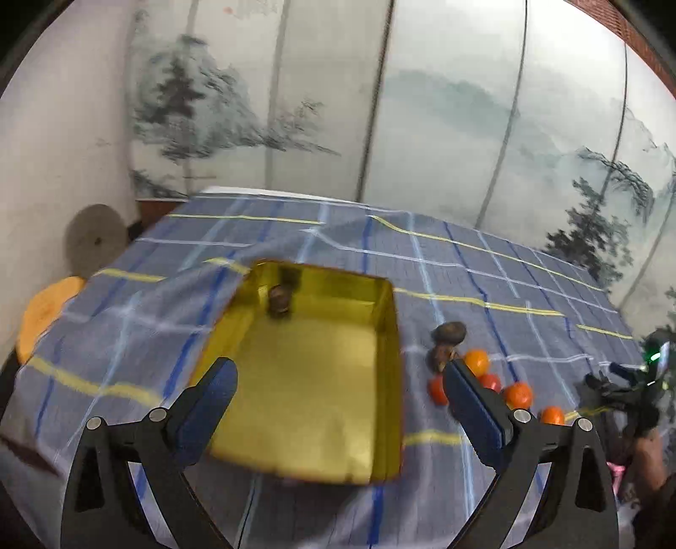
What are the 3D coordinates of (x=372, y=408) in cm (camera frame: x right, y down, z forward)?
(3.3, 12.2, 23.6)

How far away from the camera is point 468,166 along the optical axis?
31.14 inches

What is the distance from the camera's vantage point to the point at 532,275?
1.619 feet

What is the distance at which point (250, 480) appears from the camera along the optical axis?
0.16 m

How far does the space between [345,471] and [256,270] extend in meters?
0.24

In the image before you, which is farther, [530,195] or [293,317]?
[530,195]

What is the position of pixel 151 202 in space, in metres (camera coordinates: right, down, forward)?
(-1.192, -0.534, 1.272)

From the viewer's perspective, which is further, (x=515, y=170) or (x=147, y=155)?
(x=147, y=155)

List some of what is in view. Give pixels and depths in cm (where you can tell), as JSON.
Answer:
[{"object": "gold rectangular metal tray", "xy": [386, 338]}, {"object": "dark brown round fruit", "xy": [279, 299], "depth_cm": 30.6}, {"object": "blue plaid tablecloth", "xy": [486, 270], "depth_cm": 47.0}]

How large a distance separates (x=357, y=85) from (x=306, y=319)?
2.757 feet

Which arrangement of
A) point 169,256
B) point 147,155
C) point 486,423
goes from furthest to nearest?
point 147,155 → point 169,256 → point 486,423

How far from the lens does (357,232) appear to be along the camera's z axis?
485 mm

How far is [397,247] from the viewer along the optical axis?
482 mm

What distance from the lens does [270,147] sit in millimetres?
1030

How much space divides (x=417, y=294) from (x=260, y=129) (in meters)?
1.06

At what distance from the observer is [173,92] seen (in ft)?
2.72

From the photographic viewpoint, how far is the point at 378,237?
50.0cm

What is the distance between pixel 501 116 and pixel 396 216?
633 millimetres
